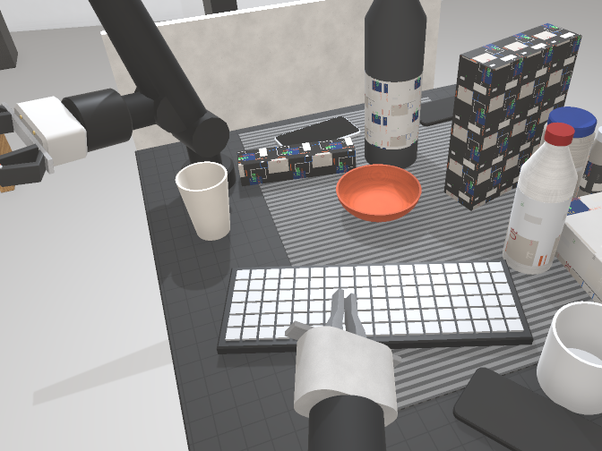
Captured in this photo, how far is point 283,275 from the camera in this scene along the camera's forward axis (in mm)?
717

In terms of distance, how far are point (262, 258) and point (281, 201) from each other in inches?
4.84

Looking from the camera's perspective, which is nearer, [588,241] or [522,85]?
[588,241]

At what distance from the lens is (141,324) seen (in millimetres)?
1741

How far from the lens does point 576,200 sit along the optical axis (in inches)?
28.46

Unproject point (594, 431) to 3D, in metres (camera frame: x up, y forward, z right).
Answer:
(-0.202, 0.531, 0.287)

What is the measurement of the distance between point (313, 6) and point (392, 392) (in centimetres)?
93.9

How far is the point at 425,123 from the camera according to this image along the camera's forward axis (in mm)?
997

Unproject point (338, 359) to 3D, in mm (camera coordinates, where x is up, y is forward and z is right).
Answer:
(-115, 479, 32)

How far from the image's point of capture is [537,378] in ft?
1.934

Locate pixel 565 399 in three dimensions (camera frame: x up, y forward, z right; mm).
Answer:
(-177, 553, 269)

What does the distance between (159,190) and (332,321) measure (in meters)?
0.482

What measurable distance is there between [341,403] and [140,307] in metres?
1.449

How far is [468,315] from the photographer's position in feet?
2.110

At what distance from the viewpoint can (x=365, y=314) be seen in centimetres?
65.7

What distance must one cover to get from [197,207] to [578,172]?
1.682ft

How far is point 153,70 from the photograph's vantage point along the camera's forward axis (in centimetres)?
74.1

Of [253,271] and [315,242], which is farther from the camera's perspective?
[315,242]

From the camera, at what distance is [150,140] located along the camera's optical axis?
1274 mm

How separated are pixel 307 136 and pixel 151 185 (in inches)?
10.84
